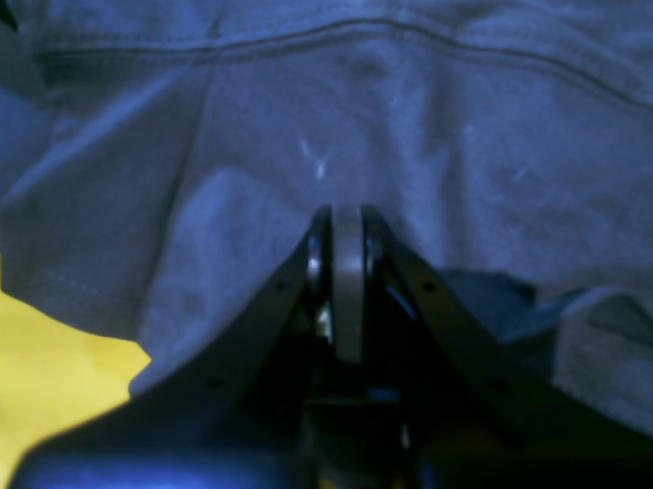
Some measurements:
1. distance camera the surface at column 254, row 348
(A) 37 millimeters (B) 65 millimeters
B
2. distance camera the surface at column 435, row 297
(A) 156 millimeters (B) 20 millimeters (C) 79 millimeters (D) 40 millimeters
C
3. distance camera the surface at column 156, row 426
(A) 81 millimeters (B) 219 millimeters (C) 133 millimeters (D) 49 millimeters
D
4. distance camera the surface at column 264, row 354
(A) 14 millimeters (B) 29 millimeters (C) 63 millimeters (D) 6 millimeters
C
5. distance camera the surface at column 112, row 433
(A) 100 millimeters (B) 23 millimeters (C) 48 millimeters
C
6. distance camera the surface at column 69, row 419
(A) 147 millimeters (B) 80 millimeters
A
